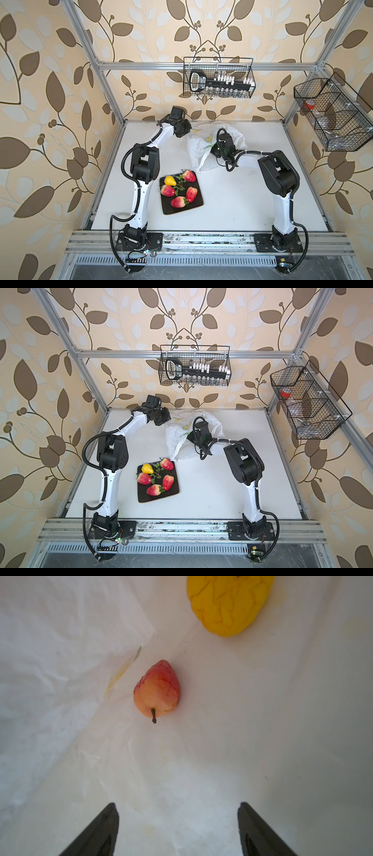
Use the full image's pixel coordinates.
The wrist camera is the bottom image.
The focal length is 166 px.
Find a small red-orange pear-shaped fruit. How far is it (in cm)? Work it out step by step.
Location: (157, 690)
Edge pixels: (136, 707), (176, 677)
Span in pixels = √((176 − 136)² + (707 − 677)²) = 50 px
Actual span ≈ 5.5 cm
Depth = focal length × actual span / span in pixels = 166 × 5.5 / 50 = 18.3 cm
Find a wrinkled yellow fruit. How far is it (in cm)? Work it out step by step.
Location: (227, 601)
Edge pixels: (191, 605), (263, 605)
Span in pixels = 263 − 191 = 72 px
Actual span ≈ 5.7 cm
Depth = focal length × actual span / span in pixels = 166 × 5.7 / 72 = 13.1 cm
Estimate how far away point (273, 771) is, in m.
0.118
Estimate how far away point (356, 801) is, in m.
0.088
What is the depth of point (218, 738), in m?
0.154
